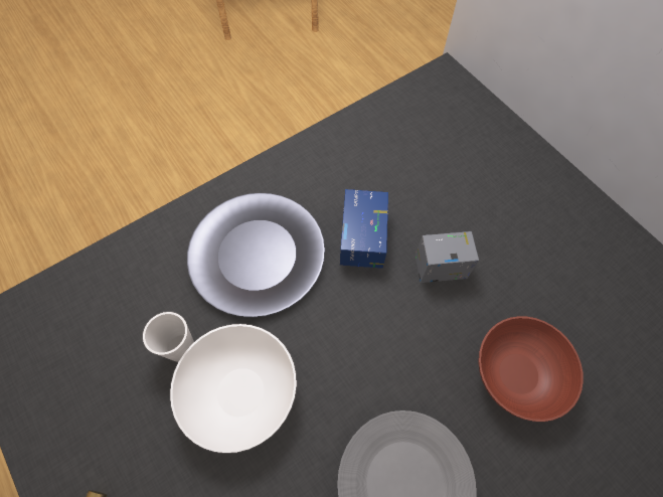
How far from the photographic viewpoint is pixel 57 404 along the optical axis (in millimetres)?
803

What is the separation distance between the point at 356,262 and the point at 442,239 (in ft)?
0.518

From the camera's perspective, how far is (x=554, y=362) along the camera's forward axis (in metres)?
0.814

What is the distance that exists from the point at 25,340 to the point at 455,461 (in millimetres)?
727

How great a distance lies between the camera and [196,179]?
1.790 meters

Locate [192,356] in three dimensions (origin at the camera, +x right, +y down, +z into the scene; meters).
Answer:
(-0.218, 0.169, 0.788)

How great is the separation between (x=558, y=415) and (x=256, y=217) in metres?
0.612

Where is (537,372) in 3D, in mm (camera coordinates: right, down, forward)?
(346, 207, 821)

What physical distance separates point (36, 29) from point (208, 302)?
6.371 ft

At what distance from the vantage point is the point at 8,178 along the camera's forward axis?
1788 mm

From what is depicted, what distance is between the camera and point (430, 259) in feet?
2.706

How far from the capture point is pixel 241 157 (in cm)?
183.4

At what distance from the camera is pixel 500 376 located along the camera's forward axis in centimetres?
81.8

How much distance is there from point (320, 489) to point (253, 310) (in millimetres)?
299

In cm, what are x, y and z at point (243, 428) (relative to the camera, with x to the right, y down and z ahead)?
(-13.5, 27.8, 77.9)

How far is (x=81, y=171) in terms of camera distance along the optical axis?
1.803 m

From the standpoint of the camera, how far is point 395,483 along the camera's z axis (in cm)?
75.1

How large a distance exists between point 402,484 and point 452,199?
1.707 ft
